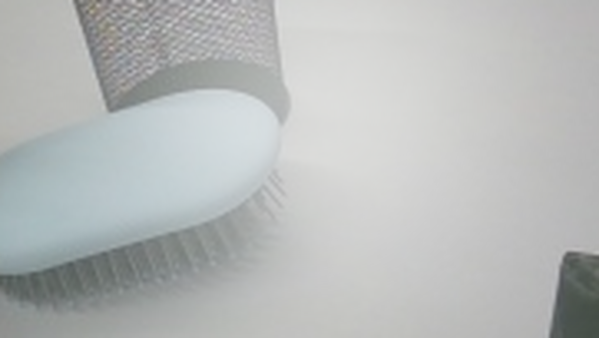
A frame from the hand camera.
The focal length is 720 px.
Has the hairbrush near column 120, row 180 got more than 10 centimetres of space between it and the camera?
yep
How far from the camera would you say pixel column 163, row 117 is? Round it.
approx. 24 centimetres
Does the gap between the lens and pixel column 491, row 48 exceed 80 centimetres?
nope
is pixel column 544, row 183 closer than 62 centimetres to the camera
yep
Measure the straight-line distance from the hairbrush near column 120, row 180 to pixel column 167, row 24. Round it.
approx. 7 centimetres
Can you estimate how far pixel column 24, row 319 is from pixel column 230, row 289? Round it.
approx. 7 centimetres
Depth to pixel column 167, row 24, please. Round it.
approx. 27 centimetres
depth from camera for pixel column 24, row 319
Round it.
approx. 24 centimetres
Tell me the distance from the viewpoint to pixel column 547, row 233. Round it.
approx. 25 centimetres
